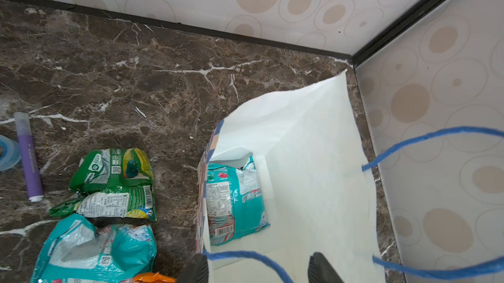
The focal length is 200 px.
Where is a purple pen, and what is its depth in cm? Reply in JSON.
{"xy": [22, 117], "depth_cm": 31.9}
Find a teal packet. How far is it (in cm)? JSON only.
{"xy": [234, 200], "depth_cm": 37.0}
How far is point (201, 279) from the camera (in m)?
0.086
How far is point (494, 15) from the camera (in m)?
0.435
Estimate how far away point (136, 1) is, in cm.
43.0
